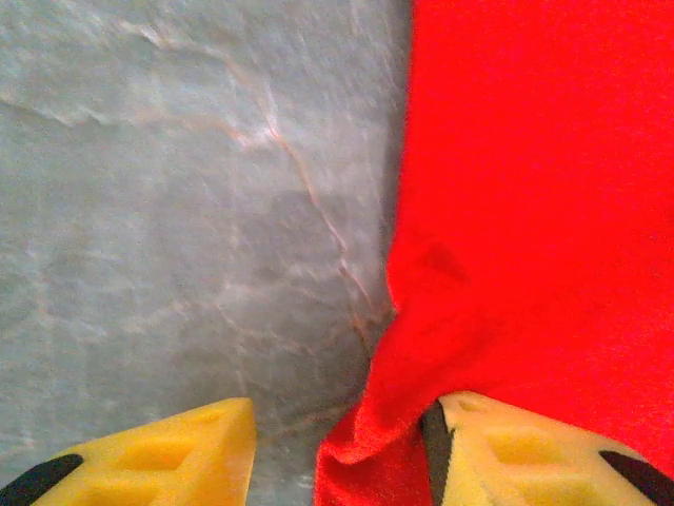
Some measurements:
### Give me the depth of the point at [405, 480]. Answer in mm.
approximately 95 millimeters

### What's the 3D distance the point at [332, 234] to the point at [219, 116] in mm?
approximately 39 millimeters

### Please tell me the depth of the point at [111, 168] as seen from the camera. Answer in mm.
approximately 96 millimeters

### How far away from the viewer does the point at [332, 234] sit in mm?
approximately 101 millimeters

### How far into the scene is the point at [259, 382], counting from the camera in mm?
approximately 102 millimeters

